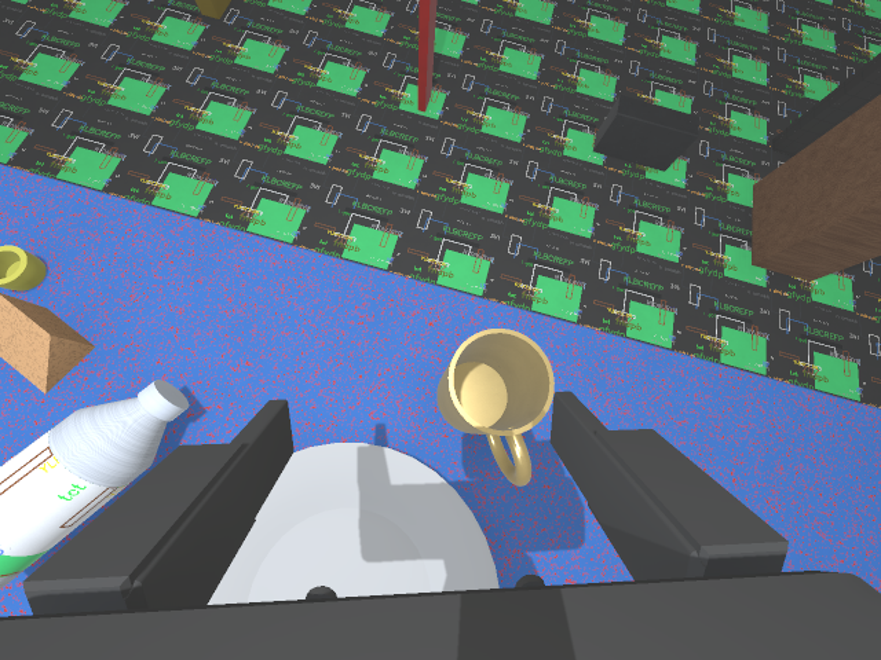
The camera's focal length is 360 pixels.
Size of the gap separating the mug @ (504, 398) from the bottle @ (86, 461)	7.6 inches
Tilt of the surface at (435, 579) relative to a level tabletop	18°
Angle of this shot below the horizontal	74°
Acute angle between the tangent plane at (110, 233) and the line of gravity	90°
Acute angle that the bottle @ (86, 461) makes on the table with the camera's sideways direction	44°
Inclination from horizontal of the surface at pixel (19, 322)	38°
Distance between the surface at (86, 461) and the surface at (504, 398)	11.7 inches
